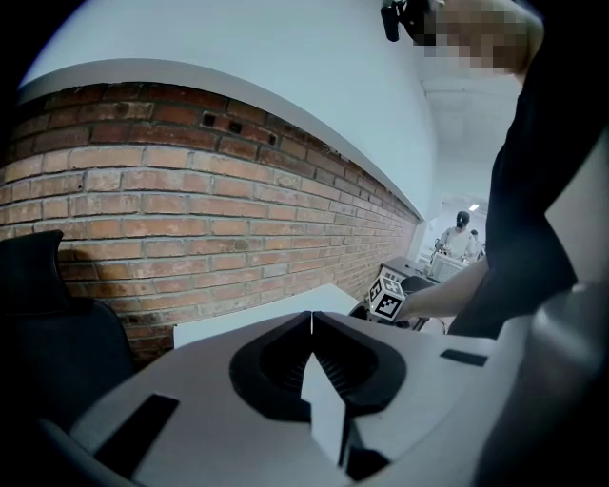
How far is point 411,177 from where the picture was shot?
3.198 ft

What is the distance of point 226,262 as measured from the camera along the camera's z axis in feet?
1.423

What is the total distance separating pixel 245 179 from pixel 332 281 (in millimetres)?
754

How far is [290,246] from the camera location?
0.585m

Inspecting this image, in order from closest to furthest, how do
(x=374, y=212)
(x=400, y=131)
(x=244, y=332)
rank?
(x=244, y=332)
(x=400, y=131)
(x=374, y=212)

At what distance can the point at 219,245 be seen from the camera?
40.3 cm

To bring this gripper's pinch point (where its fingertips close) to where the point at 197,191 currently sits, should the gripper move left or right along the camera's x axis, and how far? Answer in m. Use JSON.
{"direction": "left", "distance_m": 0.295}

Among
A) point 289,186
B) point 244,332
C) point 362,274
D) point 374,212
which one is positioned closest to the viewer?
point 244,332

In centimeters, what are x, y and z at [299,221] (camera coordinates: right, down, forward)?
(-2.4, -8.6, 57.1)

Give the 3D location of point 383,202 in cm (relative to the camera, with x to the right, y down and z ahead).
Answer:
(62.7, -32.3, 104.2)

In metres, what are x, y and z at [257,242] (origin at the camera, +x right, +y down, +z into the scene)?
(-0.166, -0.002, 0.484)

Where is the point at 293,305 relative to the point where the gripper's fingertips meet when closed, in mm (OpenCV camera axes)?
(-61, 235, 510)

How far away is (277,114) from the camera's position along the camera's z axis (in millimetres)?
322

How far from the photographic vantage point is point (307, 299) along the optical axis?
0.690 meters

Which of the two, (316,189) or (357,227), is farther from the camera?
(357,227)

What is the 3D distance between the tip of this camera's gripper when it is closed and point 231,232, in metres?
0.396

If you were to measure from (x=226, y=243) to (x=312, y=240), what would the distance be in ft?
1.203

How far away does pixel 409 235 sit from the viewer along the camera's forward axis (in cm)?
215.1

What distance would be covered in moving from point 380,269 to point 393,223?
0.540 metres

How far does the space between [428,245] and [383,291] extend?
14.505 ft

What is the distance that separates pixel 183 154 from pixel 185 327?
529 millimetres

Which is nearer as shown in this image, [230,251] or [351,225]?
[230,251]

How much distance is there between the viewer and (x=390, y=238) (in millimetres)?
1430

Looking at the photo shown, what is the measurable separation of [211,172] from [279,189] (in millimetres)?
220

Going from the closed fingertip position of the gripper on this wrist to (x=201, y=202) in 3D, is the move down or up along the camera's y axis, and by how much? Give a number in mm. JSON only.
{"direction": "up", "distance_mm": 164}

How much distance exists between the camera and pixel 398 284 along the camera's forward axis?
12.96 inches

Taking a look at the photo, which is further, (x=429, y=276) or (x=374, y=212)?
(x=429, y=276)
